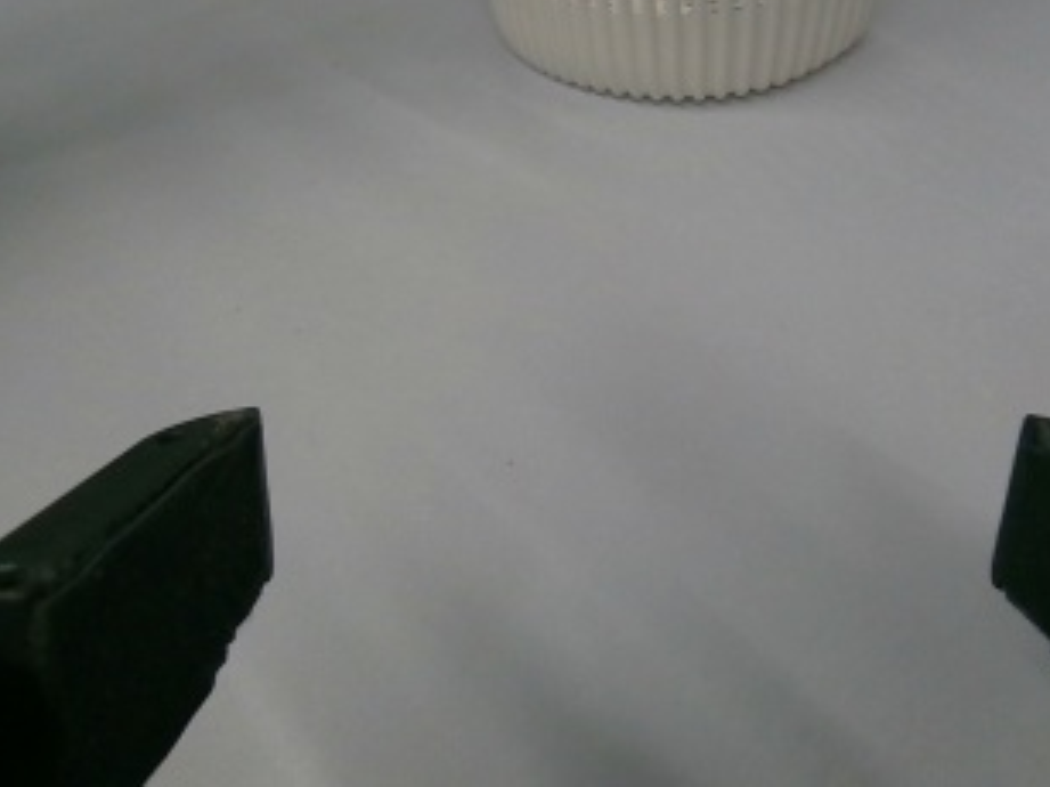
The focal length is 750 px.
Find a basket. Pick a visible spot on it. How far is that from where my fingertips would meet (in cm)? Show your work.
Where the fingertips would meet: pixel (615, 419), depth ~ 11.2 cm
Basket: pixel (689, 25), depth ~ 22.9 cm
Ahead = object depth - fingertip depth = 22.9 - 11.2 = 11.7 cm
Right of the fingertips ~ 3.2 cm
Down from the fingertips ~ -11.5 cm
Straight-line distance = sqrt(ahead**2 + right**2 + down**2) = sqrt(11.7**2 + 3.2**2 + (-11.5)**2) = 16.7 cm
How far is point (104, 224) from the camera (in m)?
0.26
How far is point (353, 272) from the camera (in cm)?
22.0
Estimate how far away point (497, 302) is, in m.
0.20
